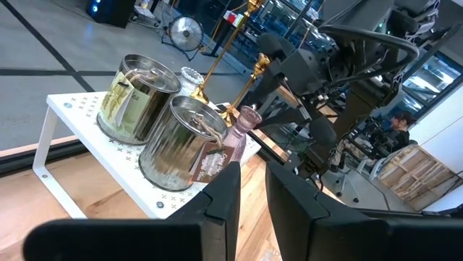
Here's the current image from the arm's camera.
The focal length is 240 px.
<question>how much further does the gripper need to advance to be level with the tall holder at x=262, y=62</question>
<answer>Approximately 29.2 cm.</answer>
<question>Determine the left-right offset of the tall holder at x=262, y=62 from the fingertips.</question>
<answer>3.6 cm right.</answer>
